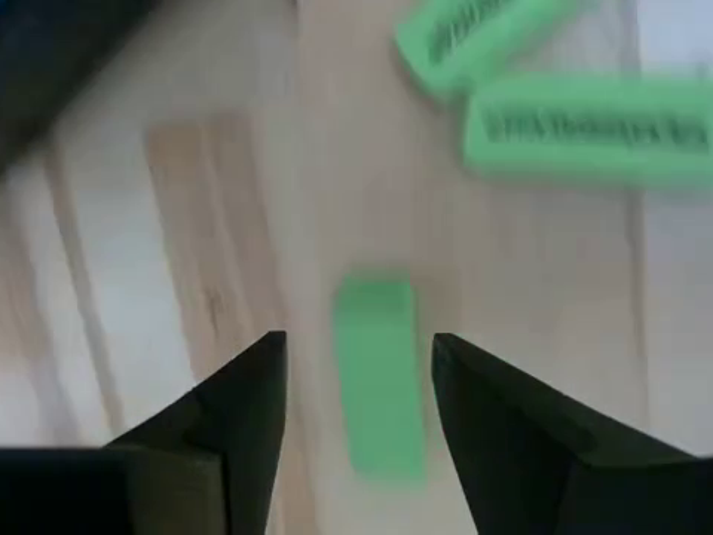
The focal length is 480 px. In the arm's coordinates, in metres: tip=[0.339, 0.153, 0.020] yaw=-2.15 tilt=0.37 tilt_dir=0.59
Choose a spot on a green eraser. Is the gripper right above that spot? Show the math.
Green eraser: pixel (376, 321)
Going straight down, the gripper lands at: (382, 320)
Error right in the picture ≈ -0.002 m
Error up in the picture ≈ 0.000 m
Picture right, in the arm's axes = (cos(yaw), sin(yaw)) = (cos(-2.15), sin(-2.15)) = (-0.547, -0.837)
Picture up, in the arm's axes = (-sin(yaw), cos(yaw)) = (0.837, -0.547)
Move = error right × picture right + error up × picture up = -0.002 × (-0.547, -0.837) + 0.000 × (0.837, -0.547) = (0.001, 0.002) m
Goal = tip + move = (0.339, 0.153) + (0.001, 0.002) = (0.340, 0.155) m
Length of the move = √(0.001² + 0.002²) = 0.002 m
Lined up (within 0.02 m)? 0.002 < 0.02, so yes
